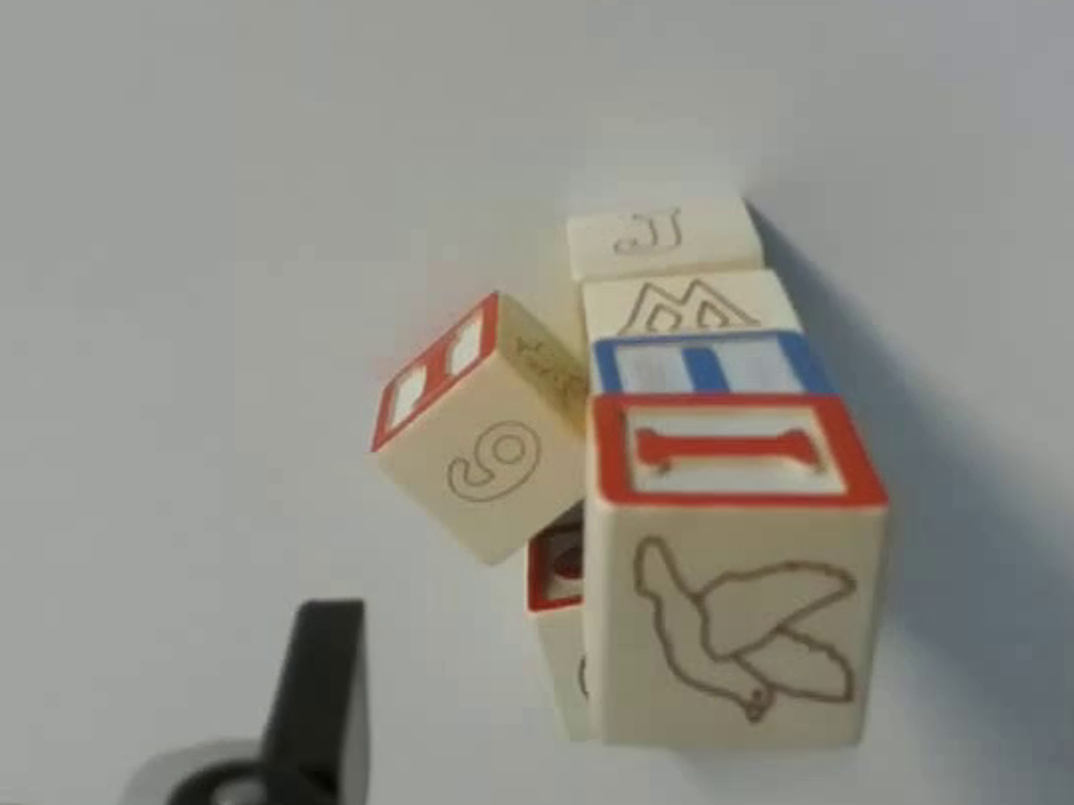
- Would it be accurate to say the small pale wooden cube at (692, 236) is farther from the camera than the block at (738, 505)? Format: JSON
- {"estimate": "yes"}
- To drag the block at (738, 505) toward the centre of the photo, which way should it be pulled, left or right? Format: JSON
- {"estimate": "left"}
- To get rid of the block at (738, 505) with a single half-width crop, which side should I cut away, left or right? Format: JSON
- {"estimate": "right"}
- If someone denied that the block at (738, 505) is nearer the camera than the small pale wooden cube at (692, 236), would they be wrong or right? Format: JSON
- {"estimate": "wrong"}
